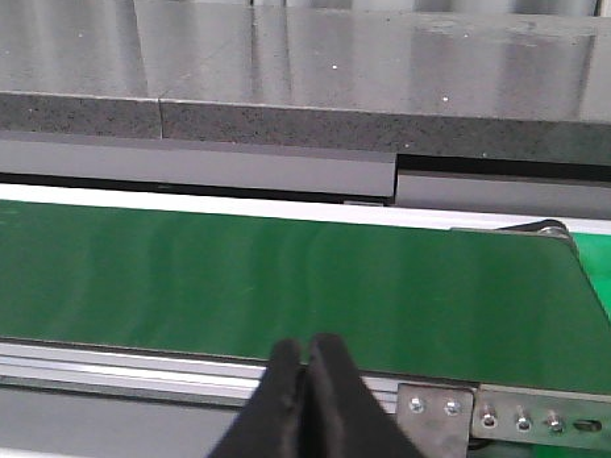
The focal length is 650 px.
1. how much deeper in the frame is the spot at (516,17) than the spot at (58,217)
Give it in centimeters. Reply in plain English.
With the spot at (58,217) set to zero depth, the spot at (516,17) sits at 58.4 cm.
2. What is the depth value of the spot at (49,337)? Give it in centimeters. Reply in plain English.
The estimated depth of the spot at (49,337) from the camera is 31.3 cm.
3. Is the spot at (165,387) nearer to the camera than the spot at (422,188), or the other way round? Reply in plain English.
Of the spot at (165,387) and the spot at (422,188), the one nearer the lens is the spot at (165,387).
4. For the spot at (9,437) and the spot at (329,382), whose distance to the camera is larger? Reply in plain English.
Comparing how far the spot at (9,437) and the spot at (329,382) are from the camera, the farther is the spot at (9,437).
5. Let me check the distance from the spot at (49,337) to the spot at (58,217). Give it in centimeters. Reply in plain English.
The spot at (49,337) and the spot at (58,217) are 13.4 cm apart.
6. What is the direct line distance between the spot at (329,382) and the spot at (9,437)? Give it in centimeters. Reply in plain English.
Taking depth into account, the spot at (329,382) and the spot at (9,437) are 31.2 cm apart.
